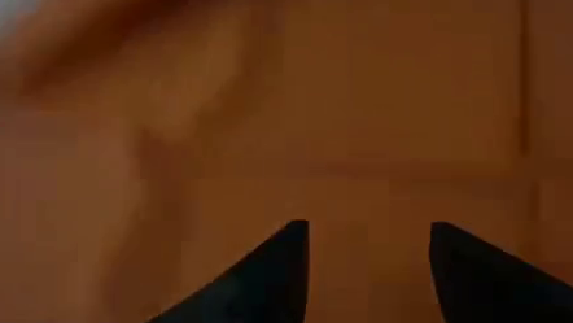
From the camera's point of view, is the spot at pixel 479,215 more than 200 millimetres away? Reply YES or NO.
NO
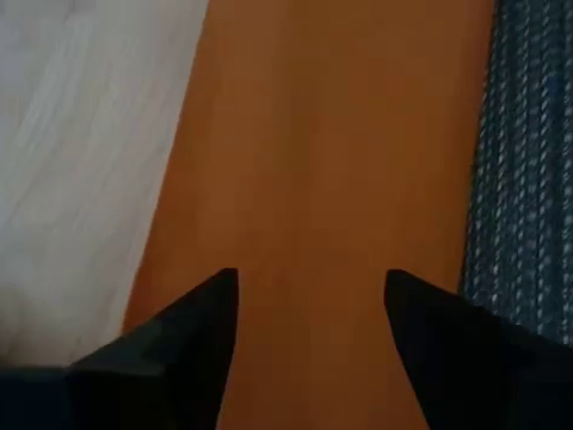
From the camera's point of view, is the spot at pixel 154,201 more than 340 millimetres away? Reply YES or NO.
NO
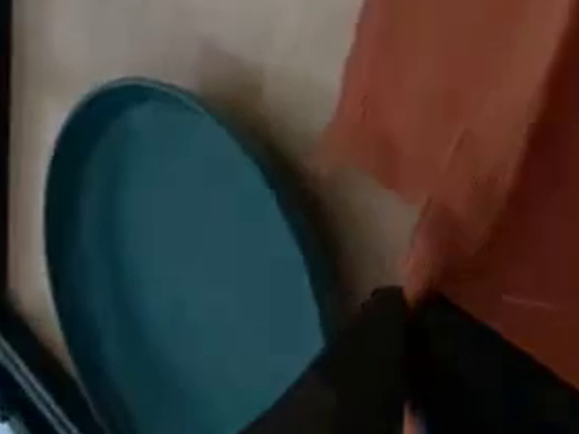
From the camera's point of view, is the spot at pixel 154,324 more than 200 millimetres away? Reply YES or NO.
YES
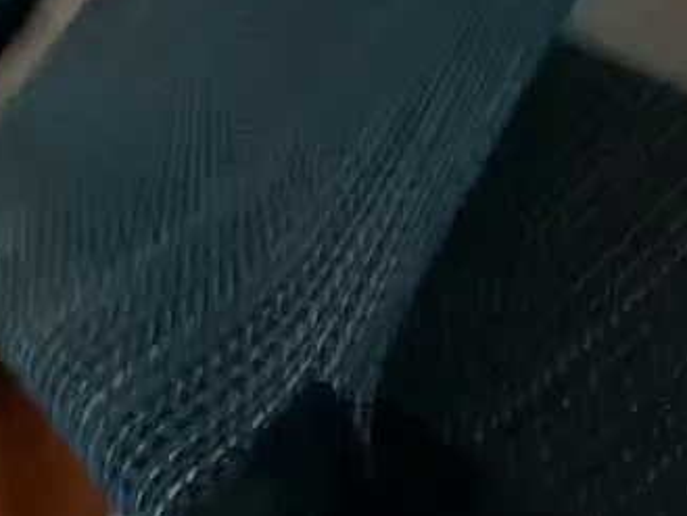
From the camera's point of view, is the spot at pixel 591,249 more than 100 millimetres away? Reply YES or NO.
YES
